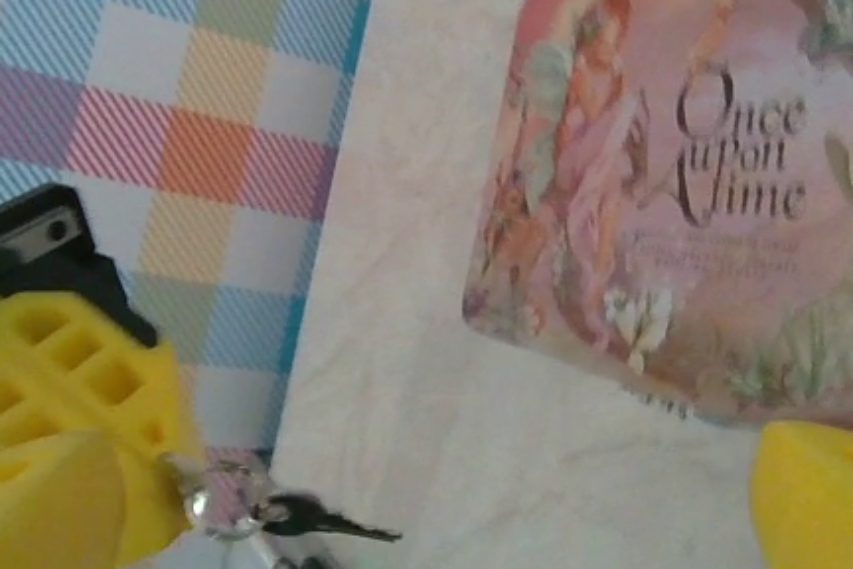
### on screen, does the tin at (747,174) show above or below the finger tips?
In the picture, the tin at (747,174) is above the finger tips.

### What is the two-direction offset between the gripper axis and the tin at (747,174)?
It's 110 mm right and 45 mm down.

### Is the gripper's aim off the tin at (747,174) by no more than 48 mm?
no

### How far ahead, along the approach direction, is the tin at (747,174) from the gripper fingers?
Roughly 171 mm ahead of the tips.

